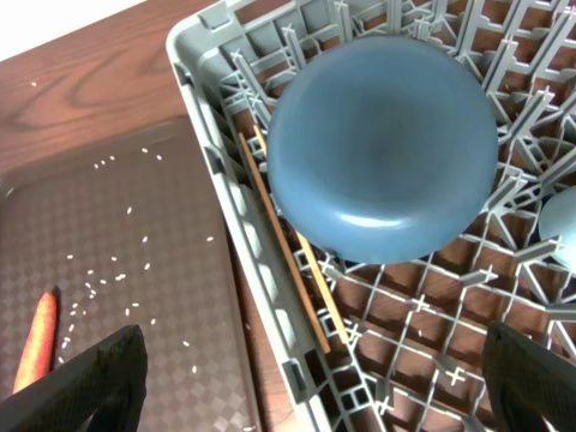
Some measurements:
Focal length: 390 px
Please determine how far apart point column 456, row 173 and point column 466, row 25 are. In millimetres, please.
Answer: 180
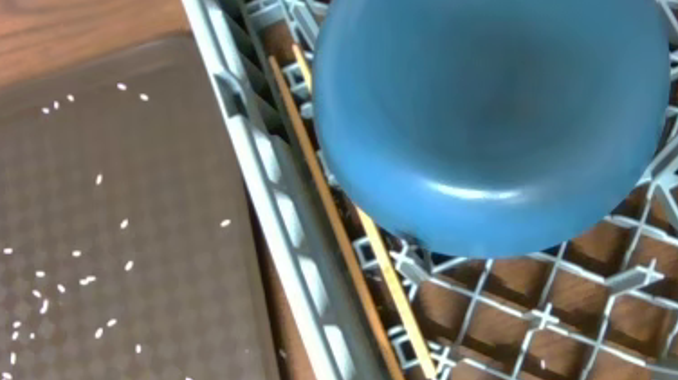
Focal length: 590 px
Please determine how far apart point column 464, row 361 and point column 534, row 199 are. In millimetres, please.
Answer: 127
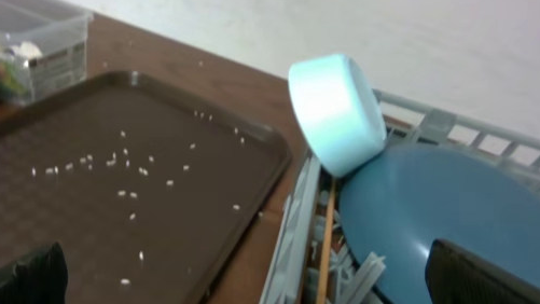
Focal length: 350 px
Please determine how far apart point column 406, row 33 and point column 258, row 288 are. In millimetres, please.
Answer: 452
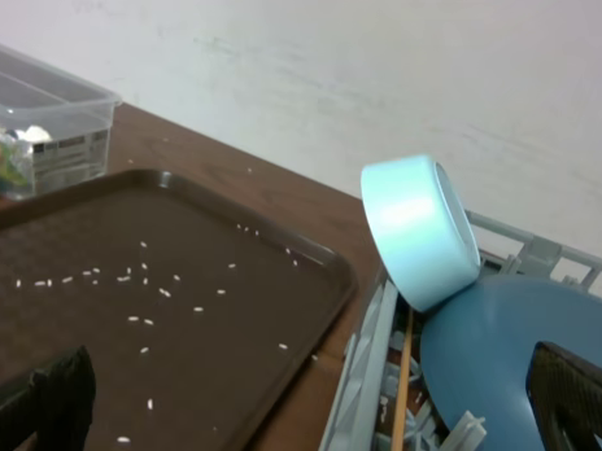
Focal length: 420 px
Please determine how far apart point column 344, row 196 and point column 548, row 242 are. In millimetres, please.
Answer: 290
